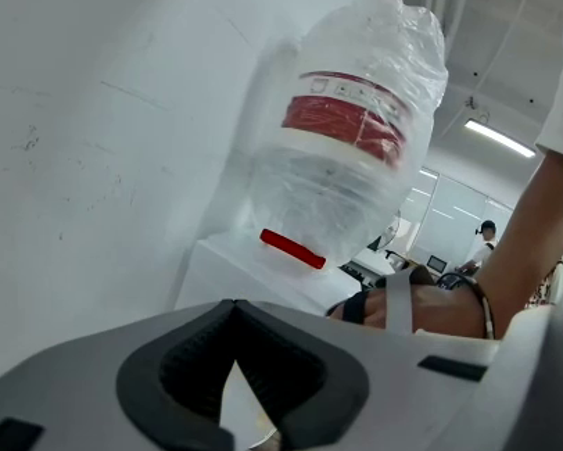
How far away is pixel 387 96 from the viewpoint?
262 mm

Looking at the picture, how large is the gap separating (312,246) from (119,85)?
30.7 centimetres

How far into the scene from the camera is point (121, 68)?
0.415 ft

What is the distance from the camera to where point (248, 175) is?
0.410 metres

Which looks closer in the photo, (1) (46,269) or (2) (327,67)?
(1) (46,269)

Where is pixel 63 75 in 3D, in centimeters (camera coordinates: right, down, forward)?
(-17.3, -12.2, 8.4)

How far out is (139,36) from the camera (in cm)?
12.3

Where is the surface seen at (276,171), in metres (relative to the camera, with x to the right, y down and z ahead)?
(-0.006, -0.082, 0.315)

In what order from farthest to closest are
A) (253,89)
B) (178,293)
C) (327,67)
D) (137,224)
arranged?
(178,293) > (253,89) > (327,67) > (137,224)

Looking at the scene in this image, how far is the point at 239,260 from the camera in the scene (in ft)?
1.049

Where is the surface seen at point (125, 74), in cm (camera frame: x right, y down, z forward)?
(-14.4, -14.6, 13.3)

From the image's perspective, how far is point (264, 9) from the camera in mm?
237

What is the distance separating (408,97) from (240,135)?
0.902 ft

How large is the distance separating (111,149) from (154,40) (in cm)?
12.6

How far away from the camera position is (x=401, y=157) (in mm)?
294

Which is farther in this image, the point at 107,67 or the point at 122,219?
the point at 122,219

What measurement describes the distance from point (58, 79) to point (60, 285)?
22.3 centimetres

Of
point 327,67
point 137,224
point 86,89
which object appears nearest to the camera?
point 86,89

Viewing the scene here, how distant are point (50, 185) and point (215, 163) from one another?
0.769 feet

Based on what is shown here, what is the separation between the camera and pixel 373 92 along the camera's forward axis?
259 millimetres

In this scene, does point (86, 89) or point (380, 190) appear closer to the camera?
point (86, 89)

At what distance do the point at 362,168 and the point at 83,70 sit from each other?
1.099 ft

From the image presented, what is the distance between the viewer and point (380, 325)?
0.156 m
